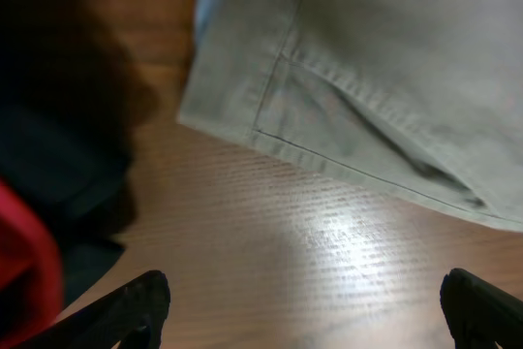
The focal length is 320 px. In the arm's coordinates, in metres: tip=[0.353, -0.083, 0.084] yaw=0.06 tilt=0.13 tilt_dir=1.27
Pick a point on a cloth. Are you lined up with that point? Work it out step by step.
Cloth: at (436, 100)
Where the gripper would land: (297, 177)
Error right in the picture ≈ 0.076 m
Error up in the picture ≈ 0.047 m
Picture right, in the arm's axes = (cos(yaw), sin(yaw)) = (cos(0.06), sin(0.06)) = (0.998, 0.060)
Picture up, in the arm's axes = (-sin(yaw), cos(yaw)) = (-0.060, 0.998)
Move = error right × picture right + error up × picture up = 0.076 × (0.998, 0.060) + 0.047 × (-0.060, 0.998) = (0.073, 0.051) m
Goal = tip + move = (0.353, -0.083) + (0.073, 0.051) = (0.426, -0.032) m
Length of the move = √(0.073² + 0.051²) = 0.089 m
Lined up (within 0.02 m)? 0.089 ≥ 0.02, so no
